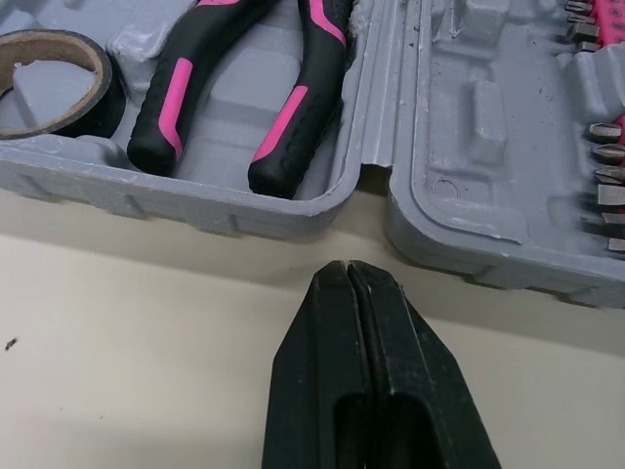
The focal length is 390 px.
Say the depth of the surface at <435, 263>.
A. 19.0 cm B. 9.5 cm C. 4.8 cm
B

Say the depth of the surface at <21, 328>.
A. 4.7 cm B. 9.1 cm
B

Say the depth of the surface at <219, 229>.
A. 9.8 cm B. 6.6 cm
A

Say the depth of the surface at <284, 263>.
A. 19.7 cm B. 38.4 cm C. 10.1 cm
C

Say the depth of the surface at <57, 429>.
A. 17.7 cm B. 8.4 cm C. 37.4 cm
B

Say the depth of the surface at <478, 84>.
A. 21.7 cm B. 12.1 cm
B

